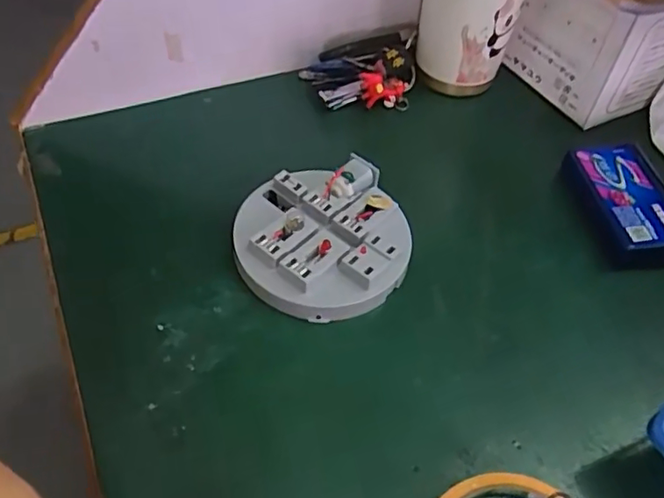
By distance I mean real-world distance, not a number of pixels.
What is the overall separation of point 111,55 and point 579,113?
343mm

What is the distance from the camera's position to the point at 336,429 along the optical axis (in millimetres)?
282

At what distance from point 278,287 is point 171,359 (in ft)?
0.222

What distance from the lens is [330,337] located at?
309 mm

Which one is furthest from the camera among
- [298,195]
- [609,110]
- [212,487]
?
[609,110]

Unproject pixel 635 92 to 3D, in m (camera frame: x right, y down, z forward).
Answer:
(0.233, -0.120, 0.442)

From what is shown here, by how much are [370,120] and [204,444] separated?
276 millimetres

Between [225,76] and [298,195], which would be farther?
[225,76]

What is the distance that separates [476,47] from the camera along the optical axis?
421mm

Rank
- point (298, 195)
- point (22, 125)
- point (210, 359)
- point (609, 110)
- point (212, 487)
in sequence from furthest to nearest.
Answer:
point (609, 110), point (22, 125), point (298, 195), point (210, 359), point (212, 487)

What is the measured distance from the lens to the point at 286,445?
0.277 metres

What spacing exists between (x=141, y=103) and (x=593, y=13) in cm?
32.7

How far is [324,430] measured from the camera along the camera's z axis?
281 mm

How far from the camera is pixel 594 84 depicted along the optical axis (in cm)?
42.0

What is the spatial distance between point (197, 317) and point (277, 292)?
0.149 ft

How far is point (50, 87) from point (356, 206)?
0.725ft

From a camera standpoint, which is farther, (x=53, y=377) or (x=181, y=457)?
(x=53, y=377)

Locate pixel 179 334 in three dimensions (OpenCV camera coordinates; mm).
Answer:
(-82, 46, 307)

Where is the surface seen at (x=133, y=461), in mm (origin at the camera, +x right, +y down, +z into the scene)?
(-93, 100, 270)

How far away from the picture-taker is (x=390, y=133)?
1.504ft

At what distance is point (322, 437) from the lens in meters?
0.280

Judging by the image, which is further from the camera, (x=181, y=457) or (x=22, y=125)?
(x=22, y=125)

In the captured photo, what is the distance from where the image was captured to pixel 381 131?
1.499 feet
